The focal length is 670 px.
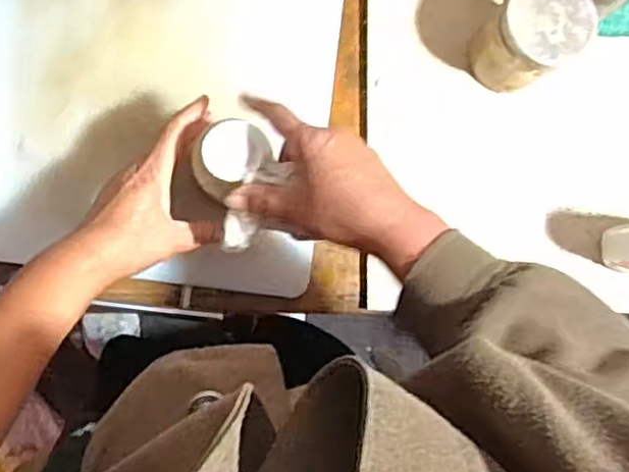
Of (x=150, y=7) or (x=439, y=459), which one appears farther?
(x=150, y=7)

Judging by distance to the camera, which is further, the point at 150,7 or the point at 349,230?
the point at 150,7

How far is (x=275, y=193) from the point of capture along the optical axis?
485 millimetres

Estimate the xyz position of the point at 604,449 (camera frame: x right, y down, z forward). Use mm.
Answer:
(111, 80, 268)

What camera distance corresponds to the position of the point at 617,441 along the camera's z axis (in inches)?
10.67

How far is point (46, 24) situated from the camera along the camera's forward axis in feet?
1.997

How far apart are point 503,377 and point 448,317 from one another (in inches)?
4.80

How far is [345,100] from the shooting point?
2.175 ft

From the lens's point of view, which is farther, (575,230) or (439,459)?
(575,230)

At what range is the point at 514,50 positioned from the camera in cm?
57.9

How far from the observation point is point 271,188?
48.7cm

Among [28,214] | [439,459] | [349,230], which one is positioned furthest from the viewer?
[28,214]

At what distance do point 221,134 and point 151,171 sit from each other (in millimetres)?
62

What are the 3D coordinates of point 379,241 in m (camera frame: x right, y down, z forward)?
(0.042, 0.002, 0.433)

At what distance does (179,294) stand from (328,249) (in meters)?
0.146

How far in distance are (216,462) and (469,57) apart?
537mm

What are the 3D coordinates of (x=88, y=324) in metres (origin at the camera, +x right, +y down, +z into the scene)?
(-0.423, 0.162, 1.272)

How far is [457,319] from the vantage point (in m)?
0.410

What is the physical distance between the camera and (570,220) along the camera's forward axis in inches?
26.57

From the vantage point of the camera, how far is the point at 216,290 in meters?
0.627

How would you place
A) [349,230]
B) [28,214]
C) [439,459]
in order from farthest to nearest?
1. [28,214]
2. [349,230]
3. [439,459]

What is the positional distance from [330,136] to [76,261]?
19.8 cm
